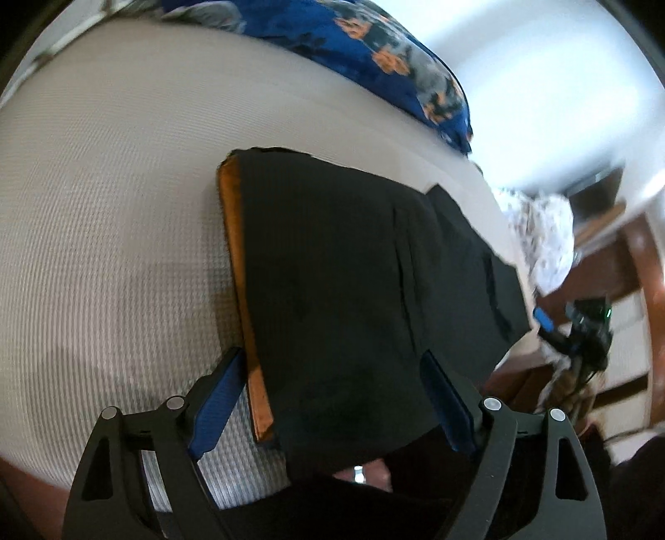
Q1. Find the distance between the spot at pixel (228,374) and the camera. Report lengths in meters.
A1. It's 0.09 meters away.

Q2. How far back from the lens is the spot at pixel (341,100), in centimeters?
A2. I'd estimate 30 centimeters.

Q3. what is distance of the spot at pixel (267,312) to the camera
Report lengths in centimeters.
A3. Around 11 centimeters.

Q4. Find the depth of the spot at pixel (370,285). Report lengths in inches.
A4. Estimated at 6 inches.

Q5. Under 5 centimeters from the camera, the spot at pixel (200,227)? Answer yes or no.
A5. No.

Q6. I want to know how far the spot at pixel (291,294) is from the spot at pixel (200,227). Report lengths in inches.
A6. ~3 inches

